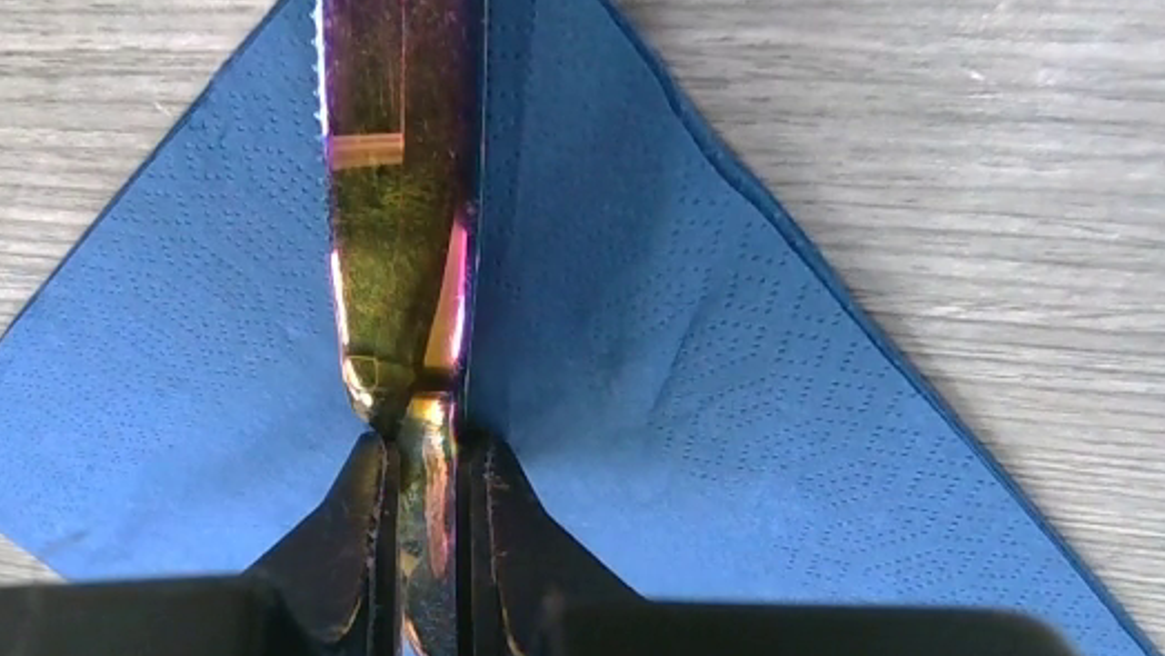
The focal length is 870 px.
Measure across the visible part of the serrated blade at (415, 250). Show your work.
Actual size ~ 1.8 cm
Opposite edges: (332, 250), (474, 250)
Apparent size = 474 - 332 = 142 px
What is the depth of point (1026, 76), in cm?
9.0
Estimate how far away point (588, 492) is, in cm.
15.3
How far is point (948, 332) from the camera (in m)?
0.115
